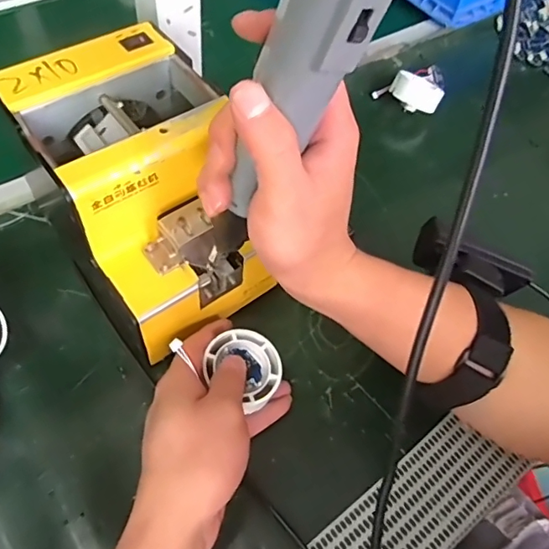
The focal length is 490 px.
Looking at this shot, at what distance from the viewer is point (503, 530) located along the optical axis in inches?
19.27

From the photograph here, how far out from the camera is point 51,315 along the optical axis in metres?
0.383

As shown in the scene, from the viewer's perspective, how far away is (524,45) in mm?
632

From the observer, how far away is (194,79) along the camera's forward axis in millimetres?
340

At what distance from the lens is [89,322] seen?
38.4cm

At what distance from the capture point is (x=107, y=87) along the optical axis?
1.095ft

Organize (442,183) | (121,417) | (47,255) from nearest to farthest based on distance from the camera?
1. (121,417)
2. (47,255)
3. (442,183)

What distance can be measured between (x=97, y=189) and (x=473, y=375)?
239mm

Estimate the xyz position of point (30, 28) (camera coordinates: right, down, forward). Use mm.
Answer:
(-482, -486, 950)

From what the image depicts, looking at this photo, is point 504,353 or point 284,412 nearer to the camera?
point 504,353

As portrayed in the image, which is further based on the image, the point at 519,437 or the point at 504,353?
the point at 519,437

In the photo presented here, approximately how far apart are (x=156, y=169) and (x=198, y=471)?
17.4 centimetres

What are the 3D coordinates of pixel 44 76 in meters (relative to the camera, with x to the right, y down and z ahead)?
(-0.150, -0.129, 0.314)

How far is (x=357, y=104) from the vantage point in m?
0.558

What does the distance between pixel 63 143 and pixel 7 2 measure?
0.425 metres

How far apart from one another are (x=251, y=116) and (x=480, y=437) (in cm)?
25.4

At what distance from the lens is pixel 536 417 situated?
30.4cm

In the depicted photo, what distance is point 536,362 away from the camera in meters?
0.303

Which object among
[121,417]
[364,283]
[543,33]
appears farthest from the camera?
[543,33]

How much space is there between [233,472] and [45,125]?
249mm

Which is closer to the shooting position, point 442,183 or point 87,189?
point 87,189

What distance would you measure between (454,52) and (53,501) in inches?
24.79

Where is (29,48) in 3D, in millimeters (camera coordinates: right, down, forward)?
(-493, -456, 968)
